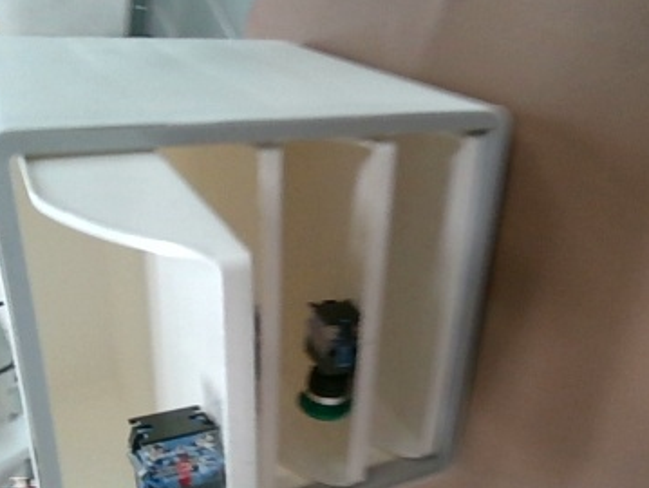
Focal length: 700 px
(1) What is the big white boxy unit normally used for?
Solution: It is normally used for storing and organising things.
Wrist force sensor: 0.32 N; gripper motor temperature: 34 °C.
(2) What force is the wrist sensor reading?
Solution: 0.32 N
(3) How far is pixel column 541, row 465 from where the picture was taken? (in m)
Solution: In this image, the depth of pixel column 541, row 465 is roughly 0.439 m.
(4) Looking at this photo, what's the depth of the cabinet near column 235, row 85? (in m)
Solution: The picture puts the cabinet near column 235, row 85 at a depth of 0.451 m.
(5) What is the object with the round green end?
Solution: It looks like a push button or switch with a green cap and a dark block-shaped body.
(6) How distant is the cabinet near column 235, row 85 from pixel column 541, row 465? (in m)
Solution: The straight-line distance between pixel column 541, row 465 and the cabinet near column 235, row 85 is 0.312 m.
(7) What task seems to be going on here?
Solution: The robot seems to be putting small items into, or taking them out of, a white compartmented unit.
